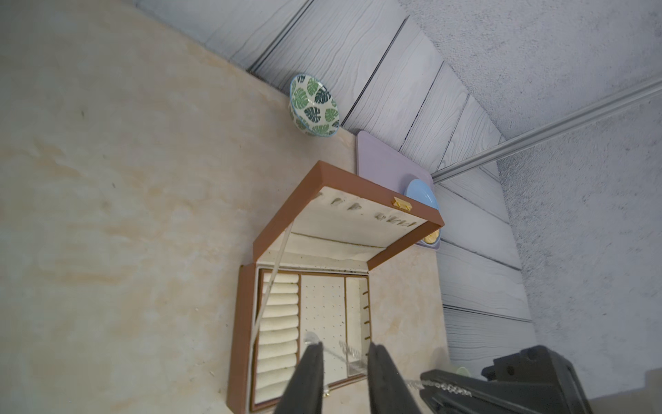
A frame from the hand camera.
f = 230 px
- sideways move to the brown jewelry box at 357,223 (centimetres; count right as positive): 2.6
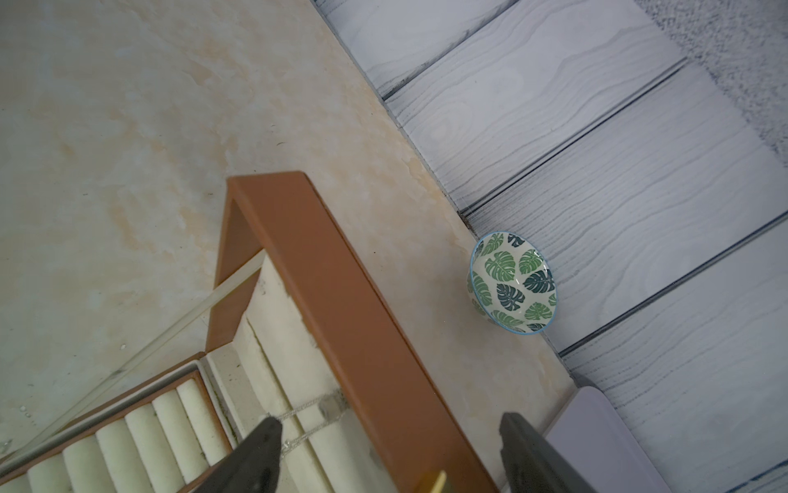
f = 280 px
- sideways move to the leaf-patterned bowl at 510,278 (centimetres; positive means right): 15.8
